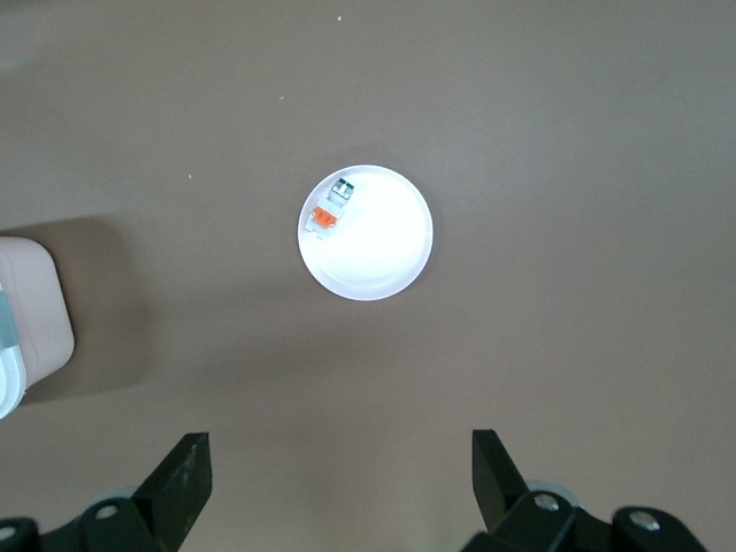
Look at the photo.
Operator: Where along the depth axis is the spot at column 260, row 215, counting from the camera in meters?
Robot: 0.624 meters.
Operator: Looking at this photo, what's the depth of the spot at column 380, row 20 in meters?
Robot: 0.585 meters.
Operator: Depth of the spot at column 407, row 515 from the viewer in meters?
Robot: 0.684 meters.
Operator: Give the depth of the spot at column 577, row 430 relative to the camera. Use meters.
Robot: 0.660 meters.
Operator: Quick check: how far is the spot at column 681, row 150 from the spot at column 407, row 515 in meters?
Robot: 0.660 meters.
Operator: the depth at the spot at column 681, row 150 in meters?
Robot: 0.601 meters.
